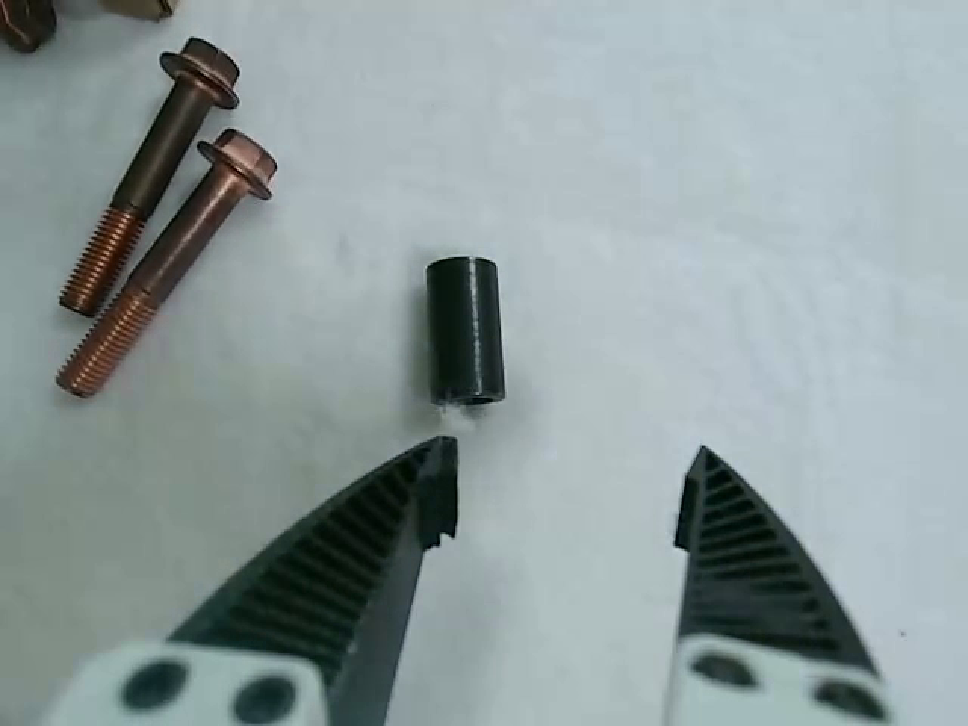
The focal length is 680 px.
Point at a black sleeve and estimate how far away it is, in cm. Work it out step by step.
Position in the image: (463, 333)
Endpoints: (461, 256), (468, 404)
Size in pixels = √((468 − 461)² + (404 − 256)²) = 148 px
Physical size ≈ 3.5 cm
Depth = focal length × physical size / size in pixels = 680 × 3.5 / 148 = 16.1 cm
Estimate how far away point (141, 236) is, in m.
0.175
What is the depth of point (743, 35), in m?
0.197
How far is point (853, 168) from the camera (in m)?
0.191
